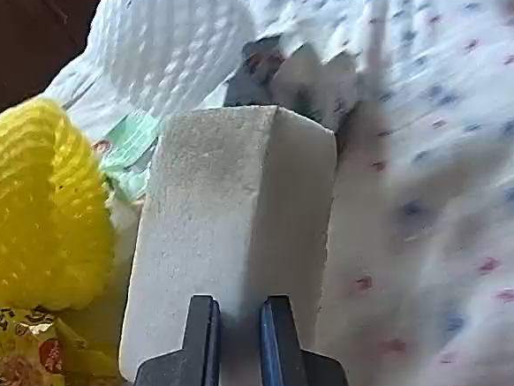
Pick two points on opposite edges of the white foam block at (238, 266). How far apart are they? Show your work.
True size ≈ 5.2 cm
Edges: (137, 248), (321, 281)
Size in pixels = √((321 − 137)² + (281 − 248)²) = 187 px
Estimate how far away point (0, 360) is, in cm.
19.0
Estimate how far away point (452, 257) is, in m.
0.18
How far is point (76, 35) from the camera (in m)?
1.53
